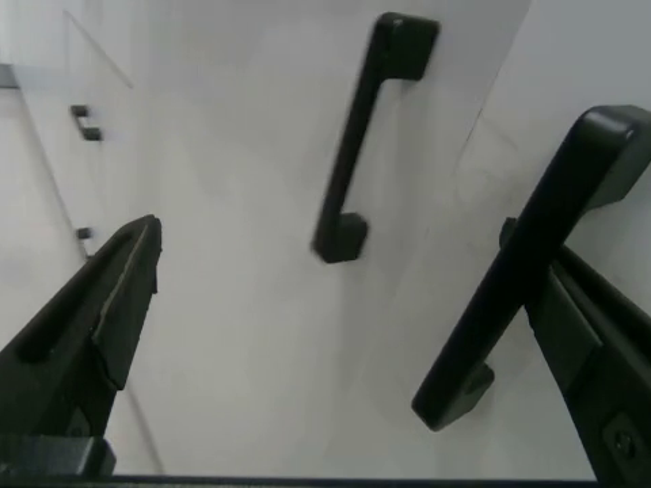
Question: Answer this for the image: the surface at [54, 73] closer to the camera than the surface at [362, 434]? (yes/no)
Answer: No

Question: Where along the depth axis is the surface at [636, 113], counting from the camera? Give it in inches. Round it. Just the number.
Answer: 4

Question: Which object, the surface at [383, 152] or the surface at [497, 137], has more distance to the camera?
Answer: surface at [383, 152]

